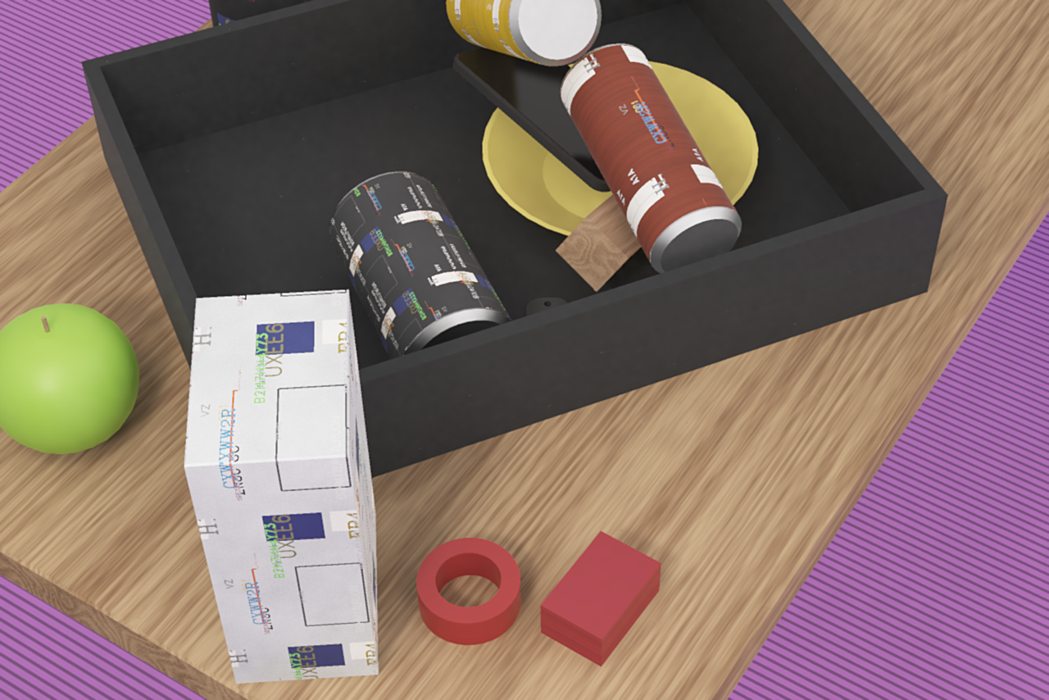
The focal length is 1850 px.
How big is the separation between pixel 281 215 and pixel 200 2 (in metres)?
1.74

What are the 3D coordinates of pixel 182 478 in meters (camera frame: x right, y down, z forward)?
(-0.178, 0.067, 0.965)

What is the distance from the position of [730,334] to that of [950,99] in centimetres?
26.7

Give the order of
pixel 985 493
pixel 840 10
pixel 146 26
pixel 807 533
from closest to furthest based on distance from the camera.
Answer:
1. pixel 807 533
2. pixel 840 10
3. pixel 985 493
4. pixel 146 26

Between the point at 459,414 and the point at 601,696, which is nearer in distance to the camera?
the point at 601,696

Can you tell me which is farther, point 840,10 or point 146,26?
point 146,26

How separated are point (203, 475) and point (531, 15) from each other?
0.36 meters

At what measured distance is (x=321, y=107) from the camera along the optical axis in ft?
3.80

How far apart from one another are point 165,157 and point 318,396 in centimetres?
39.5

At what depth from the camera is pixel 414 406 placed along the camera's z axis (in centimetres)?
93.7

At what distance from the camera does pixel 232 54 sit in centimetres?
110.6

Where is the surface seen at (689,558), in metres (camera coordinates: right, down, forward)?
(0.083, 0.104, 0.926)

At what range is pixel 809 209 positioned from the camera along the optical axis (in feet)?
3.58

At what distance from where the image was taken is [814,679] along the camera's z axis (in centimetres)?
194.7

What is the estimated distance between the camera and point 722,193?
97.9cm

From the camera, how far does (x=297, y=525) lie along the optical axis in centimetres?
79.2

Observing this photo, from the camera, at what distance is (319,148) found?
1.13 metres
